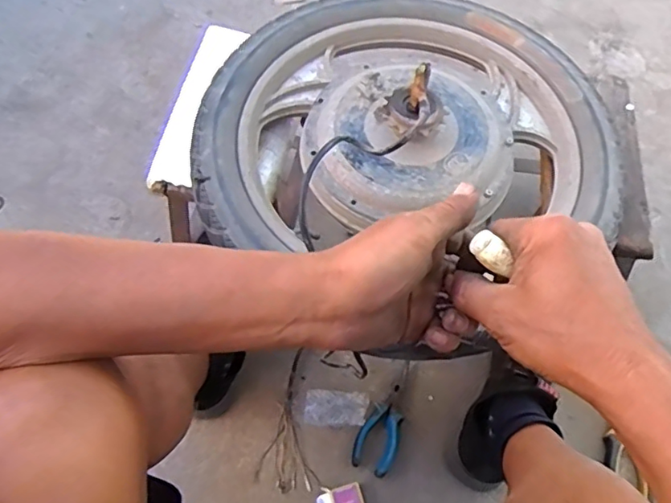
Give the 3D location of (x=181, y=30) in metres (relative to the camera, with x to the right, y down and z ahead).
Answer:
(-0.295, -0.423, 1.049)

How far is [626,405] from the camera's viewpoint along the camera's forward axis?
0.261m

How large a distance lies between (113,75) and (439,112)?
0.707 metres

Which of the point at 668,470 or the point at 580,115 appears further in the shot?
the point at 580,115

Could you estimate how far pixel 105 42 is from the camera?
1.037 m

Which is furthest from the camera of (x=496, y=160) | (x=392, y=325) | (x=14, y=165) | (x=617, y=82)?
(x=14, y=165)

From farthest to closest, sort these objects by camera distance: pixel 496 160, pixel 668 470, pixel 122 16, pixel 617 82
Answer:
pixel 122 16
pixel 617 82
pixel 496 160
pixel 668 470

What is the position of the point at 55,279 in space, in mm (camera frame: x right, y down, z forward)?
(-139, 14, 272)

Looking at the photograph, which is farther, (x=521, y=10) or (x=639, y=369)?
(x=521, y=10)

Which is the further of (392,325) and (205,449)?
(205,449)

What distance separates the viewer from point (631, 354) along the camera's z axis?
0.266m

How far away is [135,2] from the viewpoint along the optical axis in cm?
106.3

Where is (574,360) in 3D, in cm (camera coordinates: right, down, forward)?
(12.1, 5.5, 27.5)

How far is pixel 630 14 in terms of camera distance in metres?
1.088

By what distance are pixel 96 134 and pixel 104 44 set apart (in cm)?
23.3

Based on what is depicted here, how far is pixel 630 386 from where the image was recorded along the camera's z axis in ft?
0.856

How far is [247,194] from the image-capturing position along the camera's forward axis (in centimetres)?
51.5

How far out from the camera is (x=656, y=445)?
25.2cm

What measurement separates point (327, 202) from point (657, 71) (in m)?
0.842

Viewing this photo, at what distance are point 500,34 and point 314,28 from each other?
0.703 ft

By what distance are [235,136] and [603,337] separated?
1.290 feet

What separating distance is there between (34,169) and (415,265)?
795mm

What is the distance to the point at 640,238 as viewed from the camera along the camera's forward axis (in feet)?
1.905
